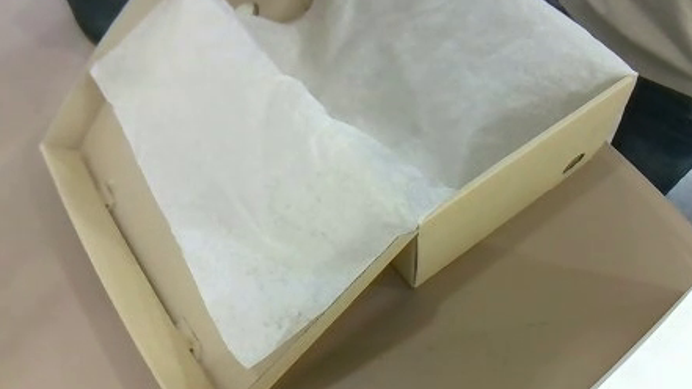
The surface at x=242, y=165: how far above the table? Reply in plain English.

Its height is 8.1 cm.

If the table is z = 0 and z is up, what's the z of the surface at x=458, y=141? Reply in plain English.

It's 1.8 cm up.

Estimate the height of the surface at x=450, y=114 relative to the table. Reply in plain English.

Its height is 3.3 cm.

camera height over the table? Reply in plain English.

It's 42.8 cm up.

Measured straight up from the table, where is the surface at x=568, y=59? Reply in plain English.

Its height is 11.4 cm.

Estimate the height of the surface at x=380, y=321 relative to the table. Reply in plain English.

It's 0.0 cm up.

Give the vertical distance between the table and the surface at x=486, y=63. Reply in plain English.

It's 7.8 cm up.

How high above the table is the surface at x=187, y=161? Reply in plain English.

Its height is 5.9 cm.

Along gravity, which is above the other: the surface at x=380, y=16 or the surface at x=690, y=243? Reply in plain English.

The surface at x=380, y=16 is higher.

